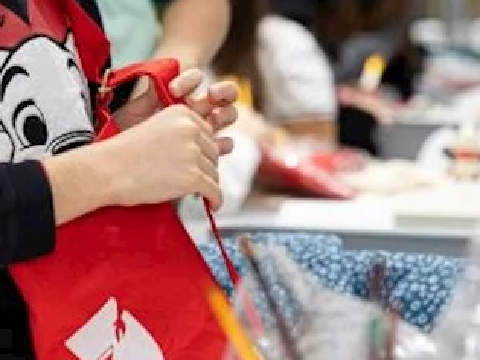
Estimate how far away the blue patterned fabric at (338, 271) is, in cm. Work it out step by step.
Endpoints: (199, 246), (449, 295)
True span ≈ 24.5 cm
Apparent span = √((449 − 199)² + (295 − 246)²) = 255 px
Focal length ≈ 1710 px
Depth = focal length × true span ÷ apparent span = 1710 × 24.5 ÷ 255 = 164.3 cm
